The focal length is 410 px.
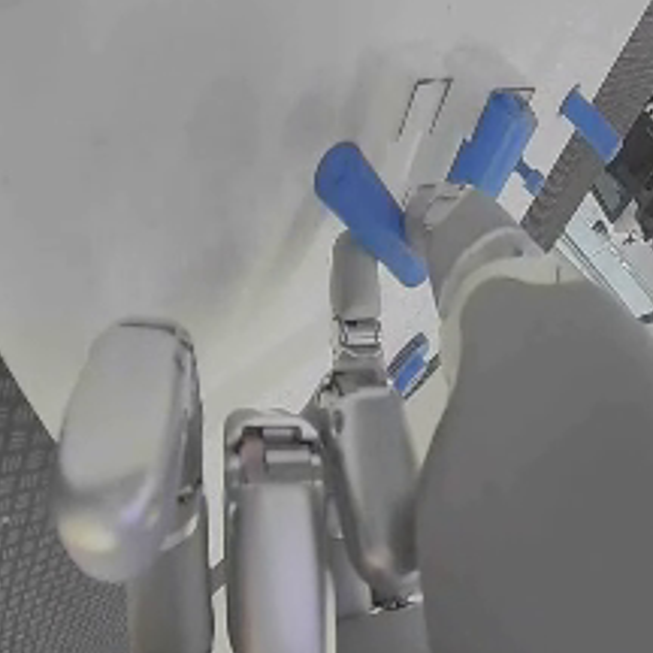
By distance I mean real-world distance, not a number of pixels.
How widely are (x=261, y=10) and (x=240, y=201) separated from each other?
41 millimetres

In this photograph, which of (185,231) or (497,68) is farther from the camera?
(497,68)

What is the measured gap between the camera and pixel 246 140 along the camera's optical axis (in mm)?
99

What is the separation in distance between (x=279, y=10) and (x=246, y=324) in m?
0.085

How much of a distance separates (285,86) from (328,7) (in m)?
0.018

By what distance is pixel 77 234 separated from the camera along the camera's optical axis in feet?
0.269

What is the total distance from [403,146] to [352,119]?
27 millimetres

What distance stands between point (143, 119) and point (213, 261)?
0.043 metres

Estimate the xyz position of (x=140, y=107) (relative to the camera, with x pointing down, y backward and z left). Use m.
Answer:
(-0.035, -0.076, 0.038)

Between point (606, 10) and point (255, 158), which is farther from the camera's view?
point (606, 10)

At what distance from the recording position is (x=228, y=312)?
0.440 ft

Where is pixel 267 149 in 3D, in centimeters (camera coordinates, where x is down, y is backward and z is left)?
(-3.7, -10.5, 1.6)

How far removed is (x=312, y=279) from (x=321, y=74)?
68 millimetres

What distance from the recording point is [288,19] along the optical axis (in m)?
0.085

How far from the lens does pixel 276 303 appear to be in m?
0.150

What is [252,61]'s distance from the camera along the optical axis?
0.283 ft

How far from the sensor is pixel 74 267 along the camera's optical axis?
86mm

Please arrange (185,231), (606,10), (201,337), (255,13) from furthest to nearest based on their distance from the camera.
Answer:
(606,10), (201,337), (185,231), (255,13)

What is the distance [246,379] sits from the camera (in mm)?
165

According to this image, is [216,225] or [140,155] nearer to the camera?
[140,155]

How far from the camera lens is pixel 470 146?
0.140 m

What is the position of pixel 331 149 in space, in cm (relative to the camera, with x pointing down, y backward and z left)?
(-4.2, -12.0, 0.0)

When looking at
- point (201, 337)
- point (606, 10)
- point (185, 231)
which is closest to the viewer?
point (185, 231)
